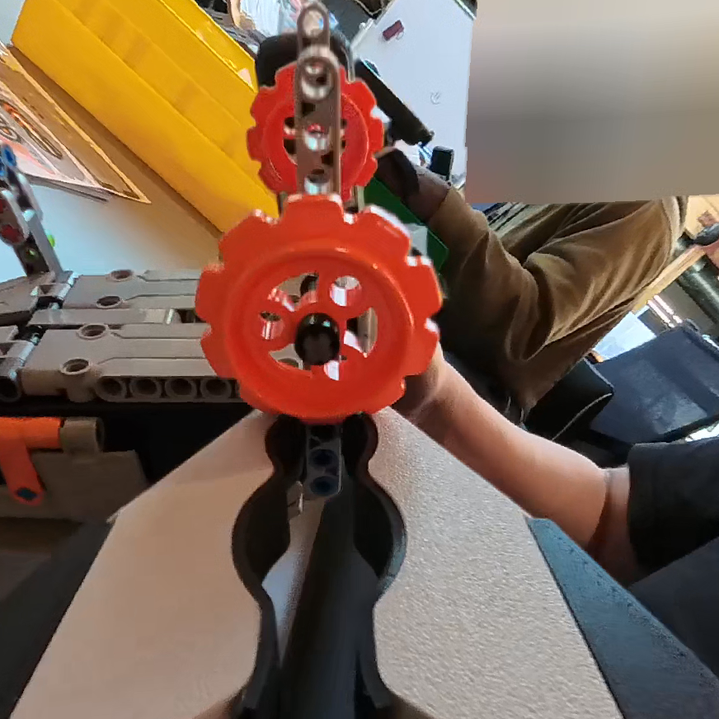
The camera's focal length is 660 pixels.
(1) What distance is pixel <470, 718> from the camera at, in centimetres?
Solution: 6.4
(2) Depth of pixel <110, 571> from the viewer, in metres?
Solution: 0.082
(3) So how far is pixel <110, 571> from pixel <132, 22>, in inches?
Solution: 21.3
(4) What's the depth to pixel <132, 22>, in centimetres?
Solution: 52.9
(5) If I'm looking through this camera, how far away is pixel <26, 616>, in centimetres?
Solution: 7.5
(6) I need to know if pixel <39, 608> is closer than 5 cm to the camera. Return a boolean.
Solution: False
